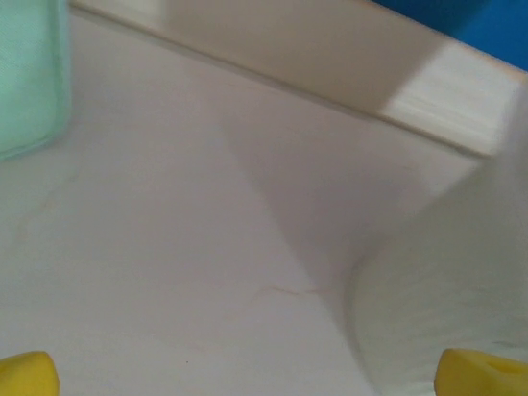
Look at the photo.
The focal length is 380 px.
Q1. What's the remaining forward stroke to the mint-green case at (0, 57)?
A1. 20.3 cm

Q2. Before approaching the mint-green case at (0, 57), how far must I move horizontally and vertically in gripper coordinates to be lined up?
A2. left 16.1 cm; up 6.8 cm

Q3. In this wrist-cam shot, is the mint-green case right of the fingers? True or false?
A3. false

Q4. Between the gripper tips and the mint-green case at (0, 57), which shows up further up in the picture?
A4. the mint-green case at (0, 57)

